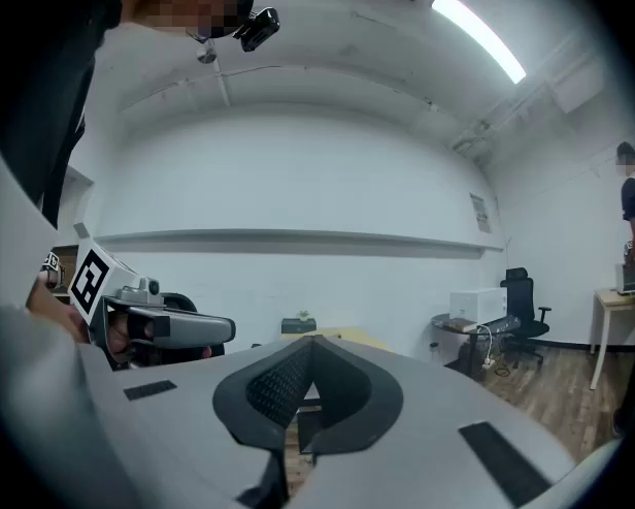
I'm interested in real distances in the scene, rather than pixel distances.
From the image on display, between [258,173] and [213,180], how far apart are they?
373mm

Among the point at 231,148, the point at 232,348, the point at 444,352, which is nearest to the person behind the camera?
the point at 232,348

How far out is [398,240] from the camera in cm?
137.8

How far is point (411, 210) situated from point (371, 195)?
0.441m

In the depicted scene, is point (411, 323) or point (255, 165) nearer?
point (255, 165)

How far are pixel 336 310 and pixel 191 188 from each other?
1.563m

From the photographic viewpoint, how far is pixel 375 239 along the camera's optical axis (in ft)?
4.460

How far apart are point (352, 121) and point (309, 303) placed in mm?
1999

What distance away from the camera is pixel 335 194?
122.7cm

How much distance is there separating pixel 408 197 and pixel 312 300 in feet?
4.358

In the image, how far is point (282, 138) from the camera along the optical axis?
1261 millimetres

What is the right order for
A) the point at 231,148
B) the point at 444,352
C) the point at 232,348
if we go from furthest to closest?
the point at 444,352
the point at 231,148
the point at 232,348

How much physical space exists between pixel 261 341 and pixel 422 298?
1.523 meters

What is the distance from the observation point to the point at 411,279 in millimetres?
1370

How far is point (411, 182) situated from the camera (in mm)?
1416

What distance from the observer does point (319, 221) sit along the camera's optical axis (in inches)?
45.49

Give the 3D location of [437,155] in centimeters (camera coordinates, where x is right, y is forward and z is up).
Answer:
(166.7, 164.2, 139.5)

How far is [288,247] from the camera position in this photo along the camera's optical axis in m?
1.238

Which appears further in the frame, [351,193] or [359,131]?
[359,131]

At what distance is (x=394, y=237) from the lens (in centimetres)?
131.8

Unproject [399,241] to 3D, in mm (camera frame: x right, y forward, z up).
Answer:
(804, 1422, 134)

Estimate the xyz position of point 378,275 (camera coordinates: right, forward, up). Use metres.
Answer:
(0.545, 1.322, -0.183)
